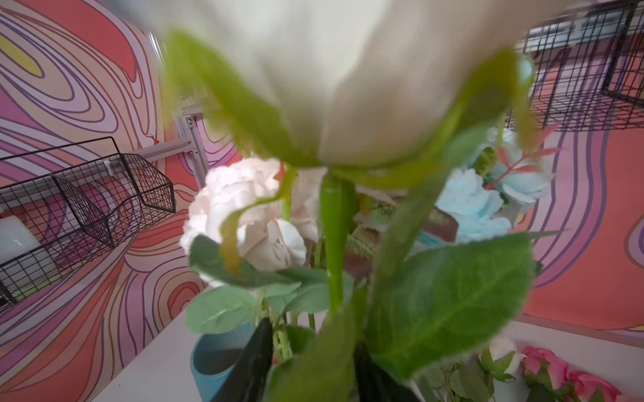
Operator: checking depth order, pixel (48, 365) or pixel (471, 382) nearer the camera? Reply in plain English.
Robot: For pixel (48, 365) versus pixel (471, 382), closer to the camera is pixel (471, 382).
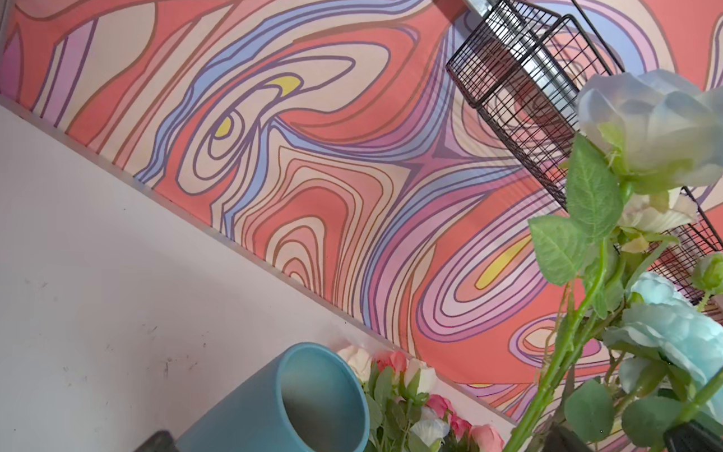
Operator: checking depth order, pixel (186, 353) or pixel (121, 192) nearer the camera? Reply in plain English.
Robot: For pixel (186, 353) versus pixel (121, 192), closer to the camera is pixel (186, 353).
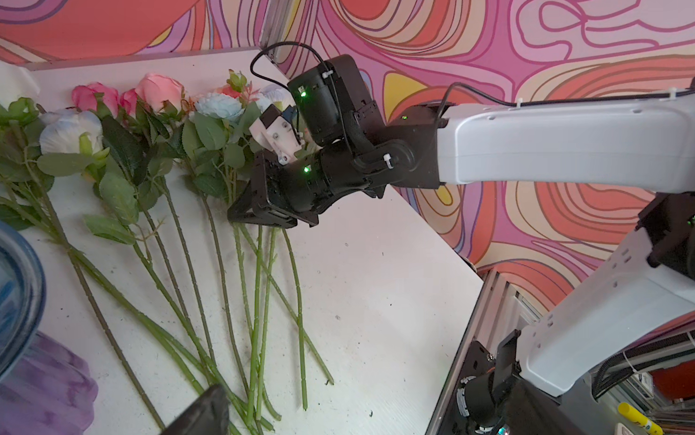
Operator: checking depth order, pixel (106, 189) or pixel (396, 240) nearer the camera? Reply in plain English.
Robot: For pixel (106, 189) versus pixel (396, 240), closer to the camera is pixel (106, 189).
